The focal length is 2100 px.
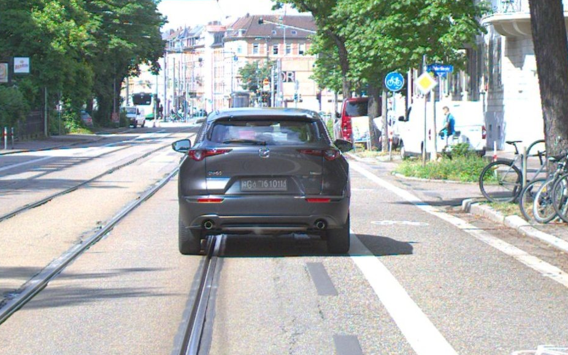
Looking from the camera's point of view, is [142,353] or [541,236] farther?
[541,236]

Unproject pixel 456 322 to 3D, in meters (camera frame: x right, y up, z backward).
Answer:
(1.27, -1.07, -15.54)

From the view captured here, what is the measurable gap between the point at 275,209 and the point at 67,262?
2.21 m

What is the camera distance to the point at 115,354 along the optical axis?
43.3ft

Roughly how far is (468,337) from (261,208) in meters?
6.52

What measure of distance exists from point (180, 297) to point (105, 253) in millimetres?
5120

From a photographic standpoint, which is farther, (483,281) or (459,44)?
(459,44)

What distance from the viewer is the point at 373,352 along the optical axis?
13.4 meters

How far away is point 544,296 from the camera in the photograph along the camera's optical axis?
58.7ft

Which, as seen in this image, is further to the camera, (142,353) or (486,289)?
(486,289)

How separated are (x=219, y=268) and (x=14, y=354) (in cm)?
740

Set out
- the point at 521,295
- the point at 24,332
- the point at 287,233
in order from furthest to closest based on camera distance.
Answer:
1. the point at 287,233
2. the point at 521,295
3. the point at 24,332

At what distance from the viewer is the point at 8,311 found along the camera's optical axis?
16171mm

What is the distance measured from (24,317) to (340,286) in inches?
142

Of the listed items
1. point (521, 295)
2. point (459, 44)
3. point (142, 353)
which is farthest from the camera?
point (459, 44)

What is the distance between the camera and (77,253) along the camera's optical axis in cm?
2223

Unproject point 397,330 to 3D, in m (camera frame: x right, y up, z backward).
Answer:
(0.80, -1.07, -14.78)

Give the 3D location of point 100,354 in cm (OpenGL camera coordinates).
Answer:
(-115, -110, -1324)

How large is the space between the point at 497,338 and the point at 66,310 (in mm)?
3565

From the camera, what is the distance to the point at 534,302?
682 inches

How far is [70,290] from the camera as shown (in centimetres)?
1804

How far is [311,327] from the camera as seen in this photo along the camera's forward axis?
15.1 meters

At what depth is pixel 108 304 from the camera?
654 inches
